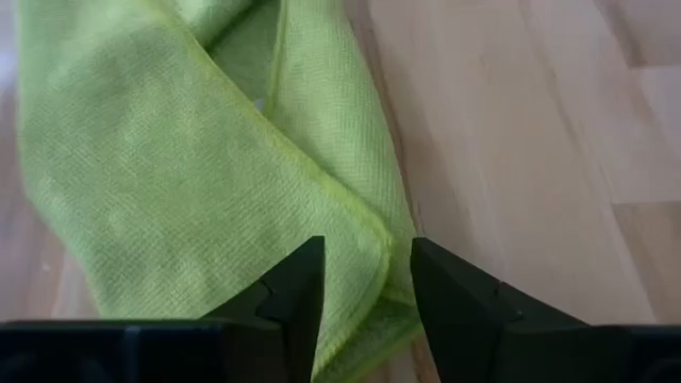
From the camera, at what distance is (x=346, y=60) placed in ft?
0.467

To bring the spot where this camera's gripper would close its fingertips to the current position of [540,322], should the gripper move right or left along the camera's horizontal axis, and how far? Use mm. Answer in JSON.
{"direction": "right", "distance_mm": 23}

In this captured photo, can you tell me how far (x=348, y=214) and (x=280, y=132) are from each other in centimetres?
4.7

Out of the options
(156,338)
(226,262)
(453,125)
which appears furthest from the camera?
(453,125)

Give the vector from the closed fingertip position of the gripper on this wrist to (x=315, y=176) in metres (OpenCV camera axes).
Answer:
(-0.021, -0.026, 0.021)

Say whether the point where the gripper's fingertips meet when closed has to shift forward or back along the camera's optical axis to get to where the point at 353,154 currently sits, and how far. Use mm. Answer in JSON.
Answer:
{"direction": "forward", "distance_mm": 21}

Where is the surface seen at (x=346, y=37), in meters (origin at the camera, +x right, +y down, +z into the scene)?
(0.001, -0.067, 0.148)

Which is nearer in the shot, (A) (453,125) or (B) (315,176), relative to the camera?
(B) (315,176)

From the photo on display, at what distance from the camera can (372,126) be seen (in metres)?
0.133

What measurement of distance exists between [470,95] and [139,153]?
149 millimetres

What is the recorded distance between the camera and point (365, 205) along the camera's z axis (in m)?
0.125

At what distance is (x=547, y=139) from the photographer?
156mm

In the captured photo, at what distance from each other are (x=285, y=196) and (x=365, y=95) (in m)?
0.051

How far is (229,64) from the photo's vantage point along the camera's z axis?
0.163 metres

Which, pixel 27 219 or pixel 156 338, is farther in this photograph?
pixel 27 219

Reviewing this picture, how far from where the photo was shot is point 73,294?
13.0 cm

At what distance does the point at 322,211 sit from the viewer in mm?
127

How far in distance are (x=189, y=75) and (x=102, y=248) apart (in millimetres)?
78

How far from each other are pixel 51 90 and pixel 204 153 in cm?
8.0

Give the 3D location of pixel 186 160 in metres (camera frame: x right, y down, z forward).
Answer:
(-0.063, -0.014, 0.138)

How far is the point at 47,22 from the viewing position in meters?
0.168

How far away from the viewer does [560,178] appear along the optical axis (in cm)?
14.9

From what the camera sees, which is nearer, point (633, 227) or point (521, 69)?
point (633, 227)

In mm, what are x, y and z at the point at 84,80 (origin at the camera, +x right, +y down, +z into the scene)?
(-113, -50, 149)

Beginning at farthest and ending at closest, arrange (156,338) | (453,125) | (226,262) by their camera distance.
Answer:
(453,125) → (226,262) → (156,338)

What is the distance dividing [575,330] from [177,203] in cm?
13.0

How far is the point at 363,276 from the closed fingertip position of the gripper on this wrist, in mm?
12
